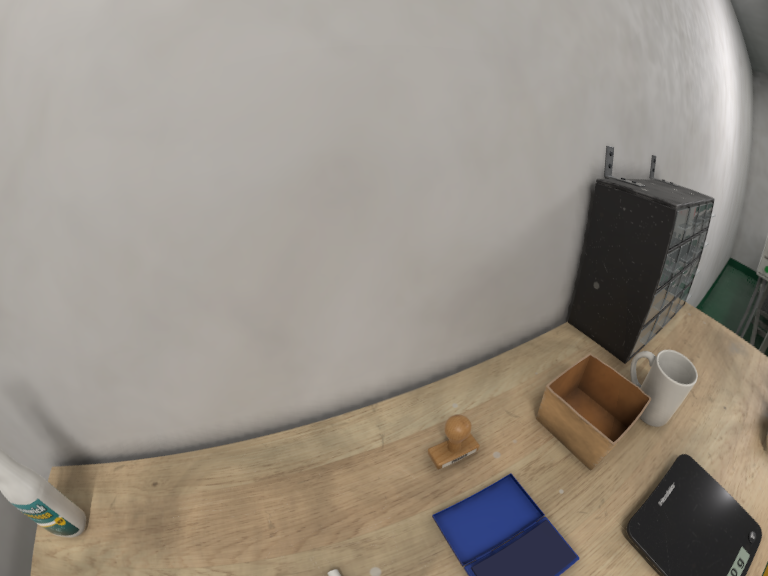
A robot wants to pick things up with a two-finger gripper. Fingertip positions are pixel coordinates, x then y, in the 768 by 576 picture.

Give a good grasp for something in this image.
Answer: [[448, 413], [466, 461]]

